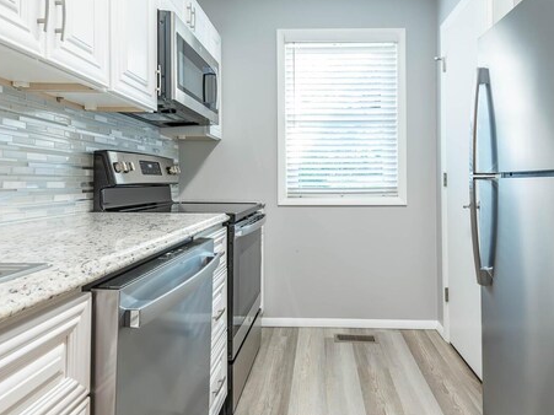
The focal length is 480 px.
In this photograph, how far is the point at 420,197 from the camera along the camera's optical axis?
3.51m

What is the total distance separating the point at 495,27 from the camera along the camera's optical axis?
1731mm

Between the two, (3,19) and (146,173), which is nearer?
(3,19)

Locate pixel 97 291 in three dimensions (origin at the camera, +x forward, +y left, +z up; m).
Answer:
(0.83, 0.31, -0.15)

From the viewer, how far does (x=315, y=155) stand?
3.58 metres

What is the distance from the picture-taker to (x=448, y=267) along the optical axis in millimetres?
3196

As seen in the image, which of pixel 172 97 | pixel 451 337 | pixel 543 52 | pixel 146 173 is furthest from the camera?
pixel 451 337

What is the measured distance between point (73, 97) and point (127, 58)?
0.91ft

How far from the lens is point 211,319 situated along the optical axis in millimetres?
1681

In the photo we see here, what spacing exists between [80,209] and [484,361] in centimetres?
171

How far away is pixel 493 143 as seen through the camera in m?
1.72

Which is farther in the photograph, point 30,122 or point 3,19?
point 30,122

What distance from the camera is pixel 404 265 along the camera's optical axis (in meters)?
3.53

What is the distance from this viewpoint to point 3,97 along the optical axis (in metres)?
1.47

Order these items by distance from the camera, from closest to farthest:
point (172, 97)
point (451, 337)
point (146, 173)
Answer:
point (172, 97)
point (146, 173)
point (451, 337)

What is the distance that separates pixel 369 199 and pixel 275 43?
1.31 m

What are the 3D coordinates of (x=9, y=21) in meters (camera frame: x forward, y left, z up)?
(1.05, 0.60, 0.42)

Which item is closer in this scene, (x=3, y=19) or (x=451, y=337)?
(x=3, y=19)

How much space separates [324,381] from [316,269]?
3.63 ft

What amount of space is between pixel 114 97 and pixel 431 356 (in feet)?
7.63

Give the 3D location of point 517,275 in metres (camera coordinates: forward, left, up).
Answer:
(1.57, -0.75, -0.21)

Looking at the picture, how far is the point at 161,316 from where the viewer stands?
106cm

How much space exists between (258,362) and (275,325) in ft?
2.42
